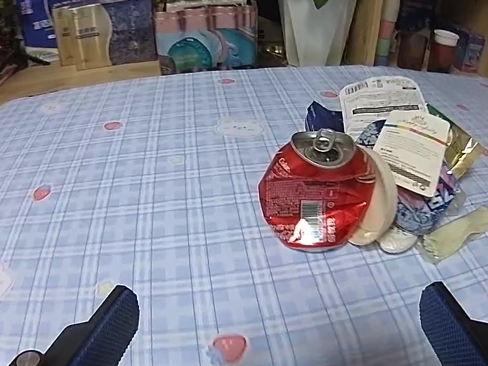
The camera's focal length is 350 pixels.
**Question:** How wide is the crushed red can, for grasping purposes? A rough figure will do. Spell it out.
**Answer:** nine centimetres

